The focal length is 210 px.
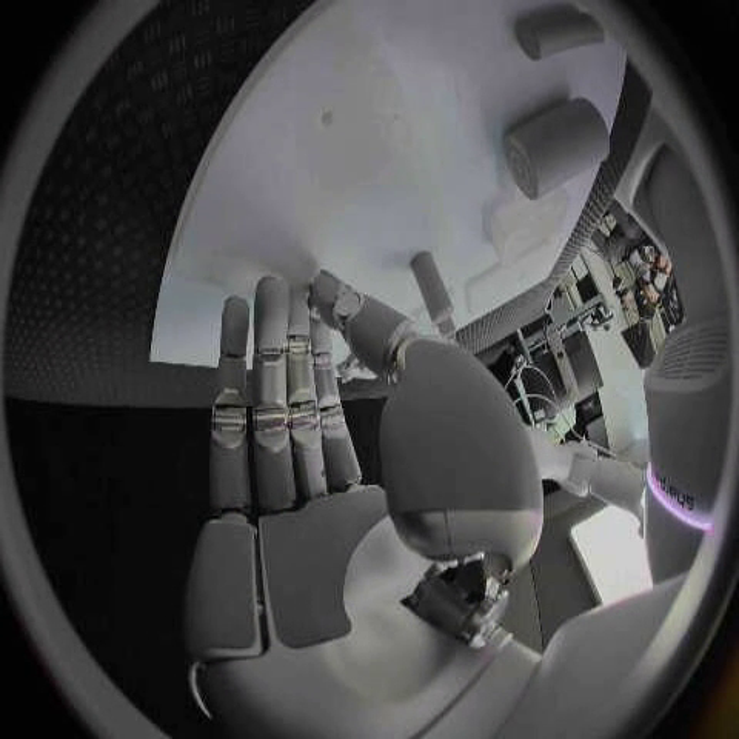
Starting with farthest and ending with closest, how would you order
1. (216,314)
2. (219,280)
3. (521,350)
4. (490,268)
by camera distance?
1. (521,350)
2. (490,268)
3. (216,314)
4. (219,280)

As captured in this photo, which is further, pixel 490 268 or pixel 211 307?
pixel 490 268

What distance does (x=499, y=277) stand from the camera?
0.663 ft

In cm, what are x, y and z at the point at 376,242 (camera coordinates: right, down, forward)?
(0.8, -6.2, 11.7)

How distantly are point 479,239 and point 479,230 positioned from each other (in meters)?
0.01

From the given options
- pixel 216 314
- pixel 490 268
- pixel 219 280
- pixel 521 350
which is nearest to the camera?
pixel 219 280

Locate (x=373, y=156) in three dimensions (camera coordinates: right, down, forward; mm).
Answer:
(4, -73, 71)

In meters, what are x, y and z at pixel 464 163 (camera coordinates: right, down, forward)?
(0.054, -0.088, 0.083)

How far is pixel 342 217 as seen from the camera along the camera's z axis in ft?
0.31

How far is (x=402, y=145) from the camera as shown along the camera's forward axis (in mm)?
70

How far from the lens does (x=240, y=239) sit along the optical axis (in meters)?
0.08

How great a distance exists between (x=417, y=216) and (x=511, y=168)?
2.49 inches

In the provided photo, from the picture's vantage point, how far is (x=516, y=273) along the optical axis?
8.07 inches

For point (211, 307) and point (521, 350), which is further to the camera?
point (521, 350)

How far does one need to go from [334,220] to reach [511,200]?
13.1 cm

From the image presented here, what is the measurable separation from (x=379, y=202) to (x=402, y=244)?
0.123 ft

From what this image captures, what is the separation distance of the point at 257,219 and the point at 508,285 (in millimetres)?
297

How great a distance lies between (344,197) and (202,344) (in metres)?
0.14

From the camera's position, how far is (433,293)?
0.391 ft

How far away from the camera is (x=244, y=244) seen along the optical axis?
0.280 feet

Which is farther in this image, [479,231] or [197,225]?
[479,231]

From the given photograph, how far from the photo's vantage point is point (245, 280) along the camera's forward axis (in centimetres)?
10.5

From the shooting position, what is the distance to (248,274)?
10.2 centimetres
